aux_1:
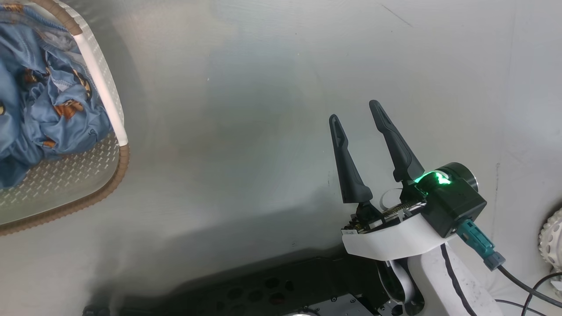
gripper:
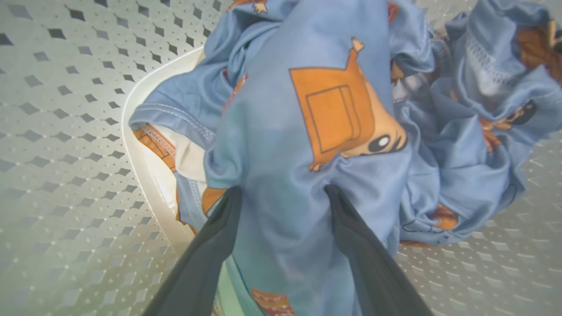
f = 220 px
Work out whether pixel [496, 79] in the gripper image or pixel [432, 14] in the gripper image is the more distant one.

pixel [432, 14] in the gripper image

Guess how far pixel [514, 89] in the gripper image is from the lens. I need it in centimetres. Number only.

11.5

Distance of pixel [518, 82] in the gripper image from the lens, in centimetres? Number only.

11.6

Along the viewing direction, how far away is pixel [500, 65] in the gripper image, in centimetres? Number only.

11.9

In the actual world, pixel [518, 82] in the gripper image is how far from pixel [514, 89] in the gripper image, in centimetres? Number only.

0.7

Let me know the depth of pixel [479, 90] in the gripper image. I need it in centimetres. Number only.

12.6

